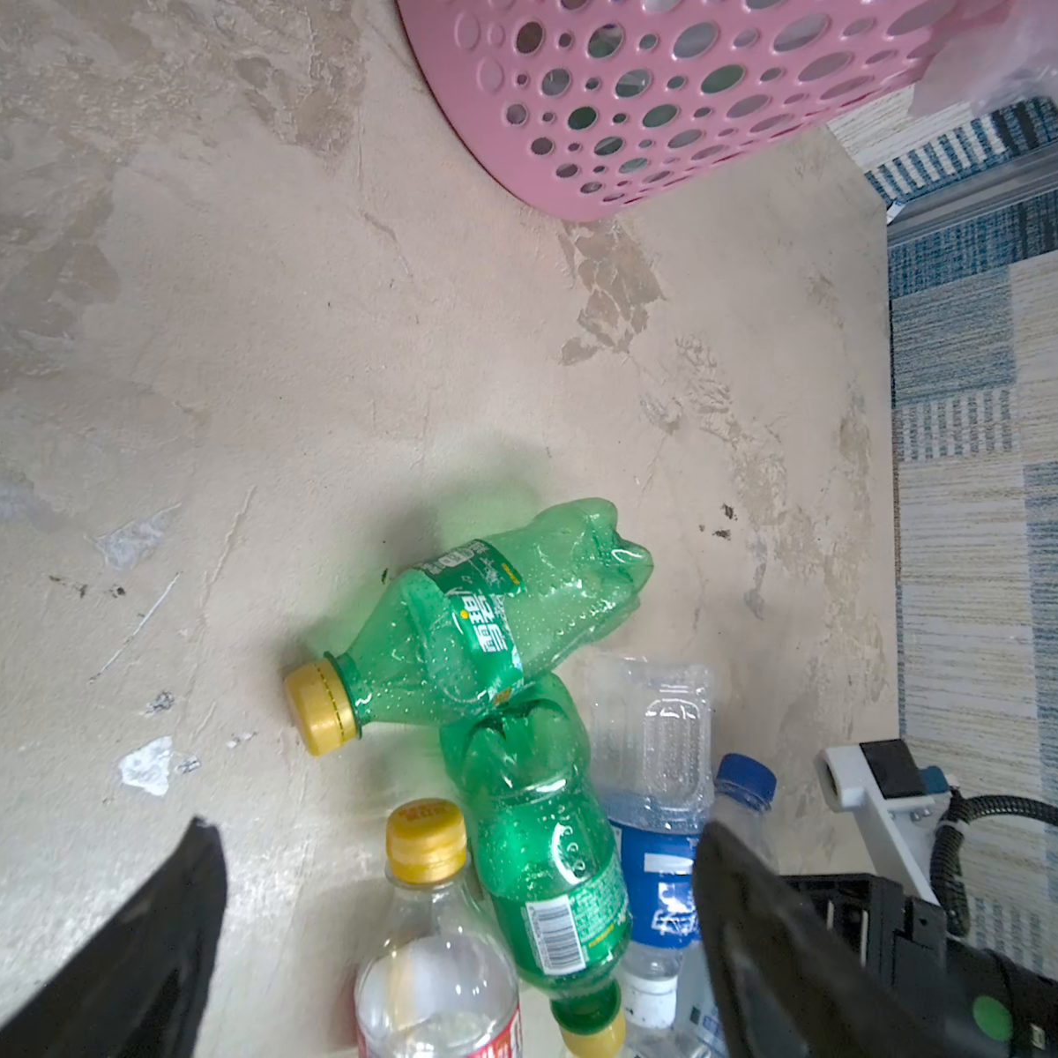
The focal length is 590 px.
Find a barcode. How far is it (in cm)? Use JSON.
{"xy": [555, 936], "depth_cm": 23.2}
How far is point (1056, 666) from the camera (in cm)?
57.7
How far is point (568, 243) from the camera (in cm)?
34.4
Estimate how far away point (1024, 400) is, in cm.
62.7
